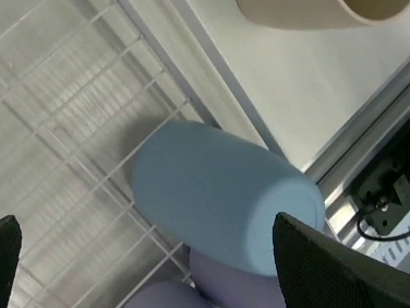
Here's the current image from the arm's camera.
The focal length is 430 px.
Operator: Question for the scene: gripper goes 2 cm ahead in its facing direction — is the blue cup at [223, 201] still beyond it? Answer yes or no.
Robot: yes
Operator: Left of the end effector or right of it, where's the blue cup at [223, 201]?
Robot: right
